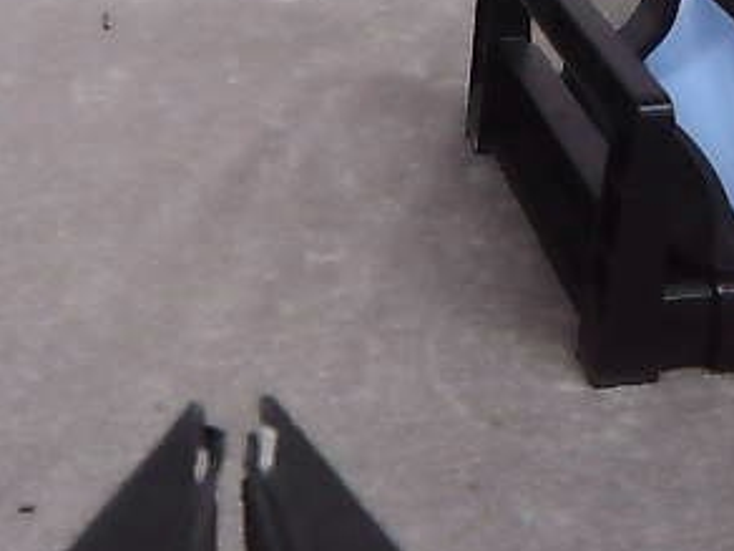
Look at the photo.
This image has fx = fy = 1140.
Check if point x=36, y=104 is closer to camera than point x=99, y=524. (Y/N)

N

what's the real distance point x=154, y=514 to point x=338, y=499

Around 0.017 m.

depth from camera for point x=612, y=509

The depth is 0.265 m.

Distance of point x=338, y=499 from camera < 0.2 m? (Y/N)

Y

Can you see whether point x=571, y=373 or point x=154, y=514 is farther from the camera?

The farther one is point x=571, y=373.

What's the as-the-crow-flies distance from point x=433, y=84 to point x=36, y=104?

Best guess: 0.144 m.

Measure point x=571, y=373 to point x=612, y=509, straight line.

They're about 0.042 m apart.

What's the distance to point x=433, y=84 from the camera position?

Estimated at 0.410 m.

